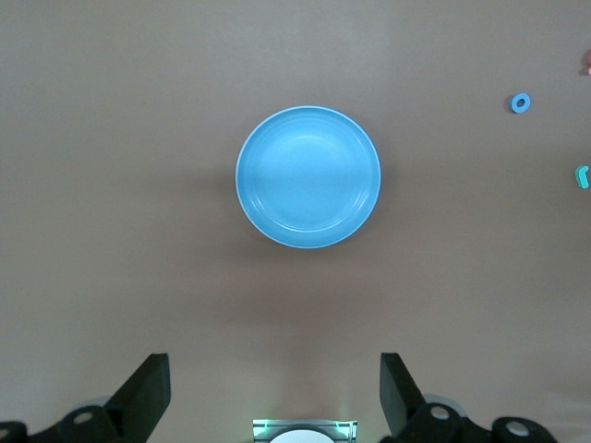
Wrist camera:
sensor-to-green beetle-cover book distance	not in this picture
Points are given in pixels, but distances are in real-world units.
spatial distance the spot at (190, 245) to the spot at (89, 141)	19.9 centimetres
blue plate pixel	(307, 176)
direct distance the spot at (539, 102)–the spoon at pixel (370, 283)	no spoon in view
